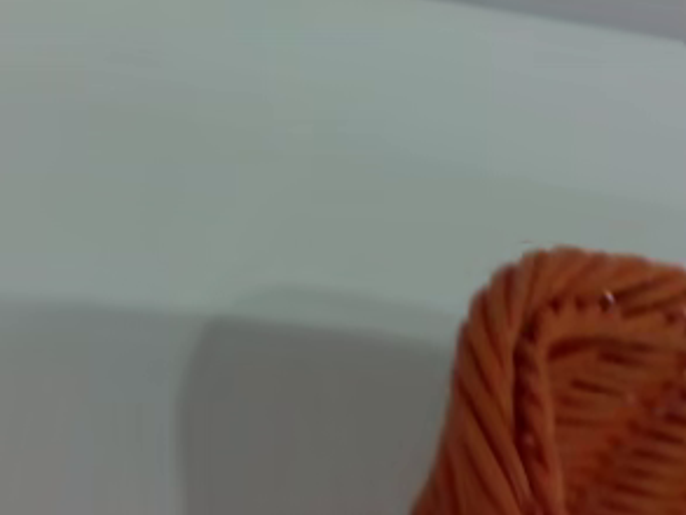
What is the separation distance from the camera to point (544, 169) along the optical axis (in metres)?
0.398

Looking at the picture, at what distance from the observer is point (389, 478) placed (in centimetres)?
32.5

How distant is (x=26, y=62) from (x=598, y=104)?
172 millimetres

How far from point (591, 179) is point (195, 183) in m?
0.122

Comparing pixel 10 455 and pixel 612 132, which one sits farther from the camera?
pixel 612 132

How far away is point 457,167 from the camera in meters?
0.383

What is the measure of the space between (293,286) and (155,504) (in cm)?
6.8

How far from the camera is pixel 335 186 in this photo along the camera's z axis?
36.0 cm

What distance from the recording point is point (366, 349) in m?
0.339

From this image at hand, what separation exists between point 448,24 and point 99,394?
6.58 inches

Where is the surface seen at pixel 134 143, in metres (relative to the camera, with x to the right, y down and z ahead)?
(-0.050, -0.027, 0.338)

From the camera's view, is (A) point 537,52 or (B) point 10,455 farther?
(A) point 537,52

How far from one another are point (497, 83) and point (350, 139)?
0.191 ft

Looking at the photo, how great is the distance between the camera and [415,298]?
1.160 feet

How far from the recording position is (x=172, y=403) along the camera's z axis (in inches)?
12.11

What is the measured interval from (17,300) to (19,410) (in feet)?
0.084

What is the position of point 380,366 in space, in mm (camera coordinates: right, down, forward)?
(9, 26, 339)

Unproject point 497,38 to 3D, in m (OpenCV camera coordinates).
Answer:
(0.045, -0.064, 0.417)

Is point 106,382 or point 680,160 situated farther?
point 680,160

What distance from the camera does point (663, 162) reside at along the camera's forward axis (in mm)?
422

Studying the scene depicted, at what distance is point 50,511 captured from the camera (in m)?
0.283
